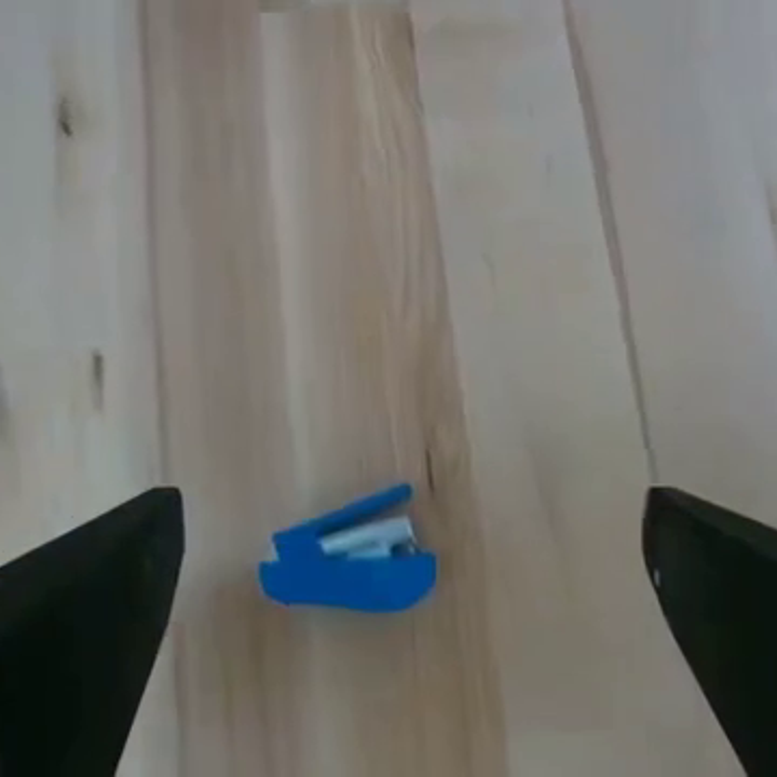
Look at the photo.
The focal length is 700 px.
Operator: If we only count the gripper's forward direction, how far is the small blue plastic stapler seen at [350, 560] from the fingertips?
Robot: Roughly 3.8 cm ahead of the tips.
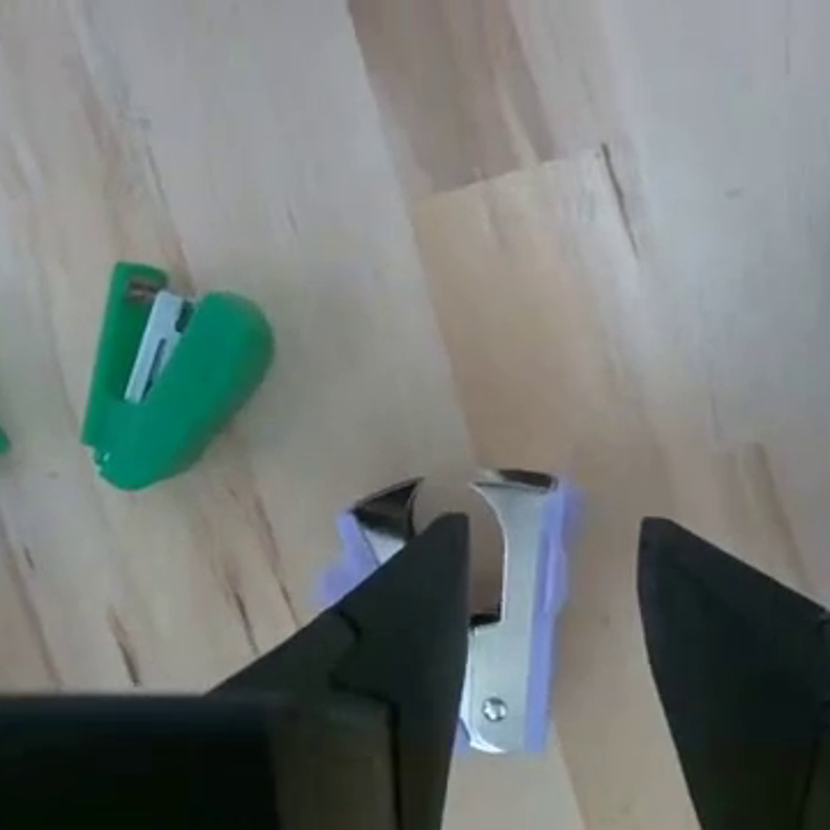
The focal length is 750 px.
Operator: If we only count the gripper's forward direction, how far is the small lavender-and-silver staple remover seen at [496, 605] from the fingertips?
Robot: Roughly 2.6 cm ahead of the tips.
